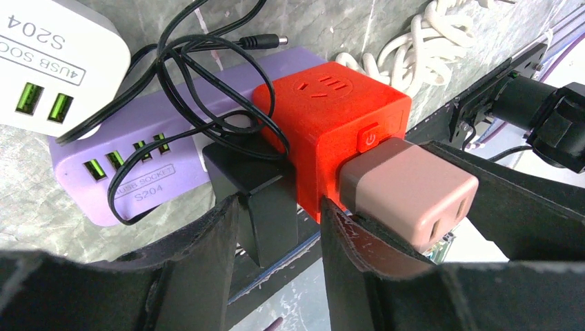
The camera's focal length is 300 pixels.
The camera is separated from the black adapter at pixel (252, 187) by 13.5cm.
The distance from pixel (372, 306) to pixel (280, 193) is 9.5cm.
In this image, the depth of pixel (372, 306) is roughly 5.4cm.
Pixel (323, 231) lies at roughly 13.1cm from the camera.
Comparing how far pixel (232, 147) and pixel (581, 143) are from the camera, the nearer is pixel (232, 147).
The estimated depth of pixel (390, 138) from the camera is 14.7cm.
